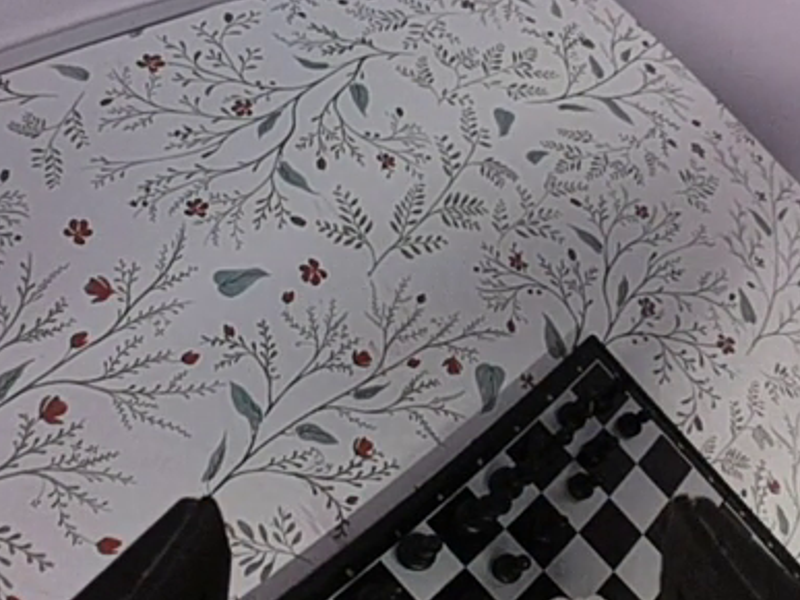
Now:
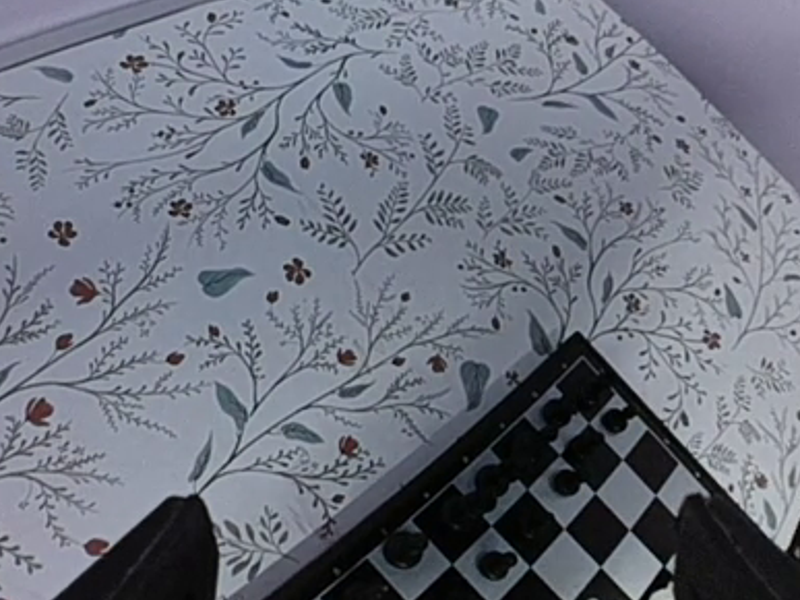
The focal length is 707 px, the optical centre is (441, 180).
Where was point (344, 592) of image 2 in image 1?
[357, 594]
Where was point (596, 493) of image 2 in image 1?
[610, 497]
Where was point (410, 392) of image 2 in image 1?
[425, 393]
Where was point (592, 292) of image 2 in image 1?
[607, 296]
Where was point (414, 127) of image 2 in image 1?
[430, 129]
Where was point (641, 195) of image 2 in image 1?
[657, 199]
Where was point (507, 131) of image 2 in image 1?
[523, 134]
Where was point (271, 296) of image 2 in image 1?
[287, 297]
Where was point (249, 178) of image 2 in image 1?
[265, 179]
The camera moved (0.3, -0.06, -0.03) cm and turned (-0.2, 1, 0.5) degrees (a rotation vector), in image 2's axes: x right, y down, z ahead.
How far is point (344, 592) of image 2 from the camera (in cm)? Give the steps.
Same point in image 1: (357, 594)
Lens distortion: too large to triangulate
Estimated depth ≈ 29.2 cm
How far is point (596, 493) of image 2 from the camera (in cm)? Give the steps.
Same point in image 1: (610, 497)
Lens distortion: too large to triangulate
Estimated depth ≈ 37.3 cm
